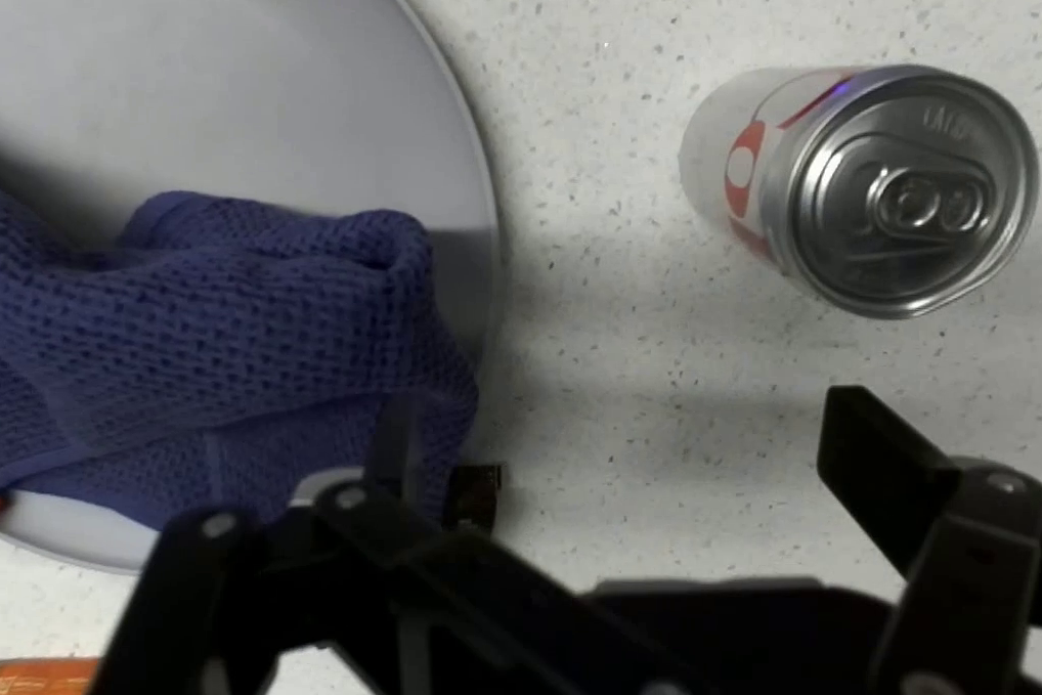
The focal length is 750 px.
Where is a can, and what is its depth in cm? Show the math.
Location: (858, 166)
Endpoints: (856, 67), (863, 316)
Size in the image = √((863 − 856)² + (316 − 67)²) = 249 px
Physical size ≈ 5.5 cm
Depth = focal length × physical size ÷ size in the image = 750 × 5.5 ÷ 249 = 16.6 cm
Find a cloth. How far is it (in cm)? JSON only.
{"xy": [162, 373], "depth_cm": 18.8}
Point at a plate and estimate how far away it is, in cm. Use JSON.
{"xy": [126, 86], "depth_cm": 25.4}
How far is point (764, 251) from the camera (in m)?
0.187
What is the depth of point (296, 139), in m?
0.259
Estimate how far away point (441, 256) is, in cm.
26.6
